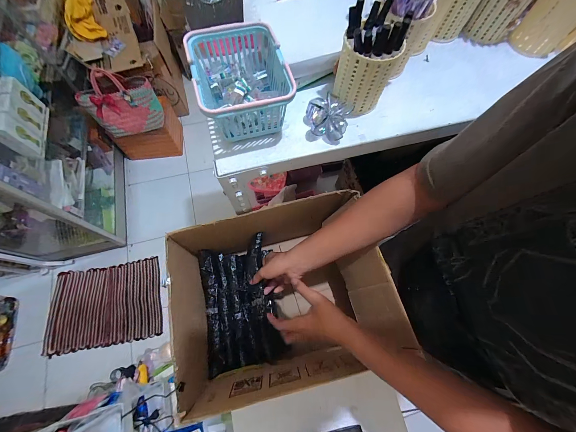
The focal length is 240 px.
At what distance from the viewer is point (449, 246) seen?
40.2 centimetres

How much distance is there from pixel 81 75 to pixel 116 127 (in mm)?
305

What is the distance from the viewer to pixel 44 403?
112.2cm

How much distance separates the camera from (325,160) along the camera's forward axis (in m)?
0.417

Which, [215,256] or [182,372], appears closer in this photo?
[182,372]

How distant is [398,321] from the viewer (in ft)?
1.436

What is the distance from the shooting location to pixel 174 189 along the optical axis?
1579 mm

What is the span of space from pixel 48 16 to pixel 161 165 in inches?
31.43

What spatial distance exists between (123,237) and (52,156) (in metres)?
0.472

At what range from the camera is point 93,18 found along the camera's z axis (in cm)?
122.1

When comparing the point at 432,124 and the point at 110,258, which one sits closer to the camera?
the point at 432,124

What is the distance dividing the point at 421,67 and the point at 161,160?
153.7 cm

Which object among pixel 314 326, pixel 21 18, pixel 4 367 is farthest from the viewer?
pixel 4 367

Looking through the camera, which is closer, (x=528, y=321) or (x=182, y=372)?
(x=528, y=321)

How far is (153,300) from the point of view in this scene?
130.8 centimetres

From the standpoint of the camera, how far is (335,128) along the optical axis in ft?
1.251

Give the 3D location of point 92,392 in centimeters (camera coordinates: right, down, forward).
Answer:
(-86.2, 78.0, 107.2)

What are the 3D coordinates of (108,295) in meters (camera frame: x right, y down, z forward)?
(-0.955, 0.425, 1.288)

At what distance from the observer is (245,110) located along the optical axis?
307 mm

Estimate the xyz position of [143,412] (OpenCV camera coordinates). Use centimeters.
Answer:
(-51.7, 70.2, 86.6)

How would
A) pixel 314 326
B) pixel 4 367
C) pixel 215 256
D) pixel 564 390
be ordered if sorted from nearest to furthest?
pixel 564 390 < pixel 314 326 < pixel 215 256 < pixel 4 367

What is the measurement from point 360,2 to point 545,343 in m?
0.449

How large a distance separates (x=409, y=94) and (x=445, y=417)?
19.39 inches
